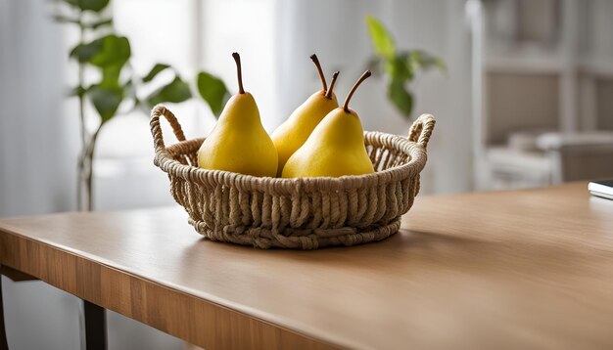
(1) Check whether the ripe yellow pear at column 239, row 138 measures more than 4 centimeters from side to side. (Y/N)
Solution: Y.
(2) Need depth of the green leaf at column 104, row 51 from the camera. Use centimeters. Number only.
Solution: 207.0
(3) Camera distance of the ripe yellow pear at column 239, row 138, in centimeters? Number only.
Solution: 120.1
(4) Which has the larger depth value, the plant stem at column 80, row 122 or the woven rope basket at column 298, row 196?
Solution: plant stem
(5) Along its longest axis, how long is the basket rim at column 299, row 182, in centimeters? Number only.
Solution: 25.0
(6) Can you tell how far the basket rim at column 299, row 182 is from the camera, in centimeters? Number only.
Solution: 115.2
